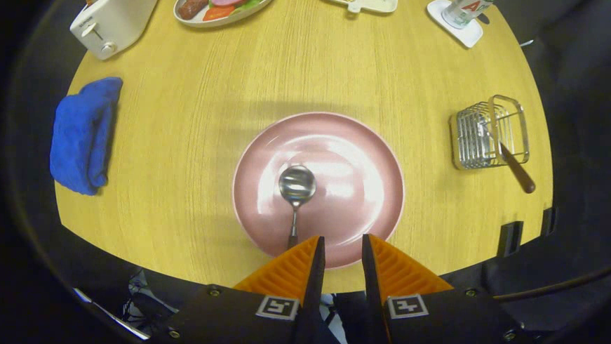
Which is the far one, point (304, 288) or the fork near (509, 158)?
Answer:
The farther one is the fork near (509, 158).
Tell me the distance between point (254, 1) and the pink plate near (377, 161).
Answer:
It comes to 37.0 centimeters.
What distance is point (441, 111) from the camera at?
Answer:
Close to 30.8 centimeters.
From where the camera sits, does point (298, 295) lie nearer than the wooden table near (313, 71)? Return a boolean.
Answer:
True
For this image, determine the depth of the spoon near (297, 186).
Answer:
Close to 26.7 centimeters.
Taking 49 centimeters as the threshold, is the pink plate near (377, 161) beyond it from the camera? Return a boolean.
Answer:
False
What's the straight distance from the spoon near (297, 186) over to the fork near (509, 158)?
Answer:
I get 25.9 centimeters.
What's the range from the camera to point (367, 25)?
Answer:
The camera is 31.5 centimeters from point (367, 25).
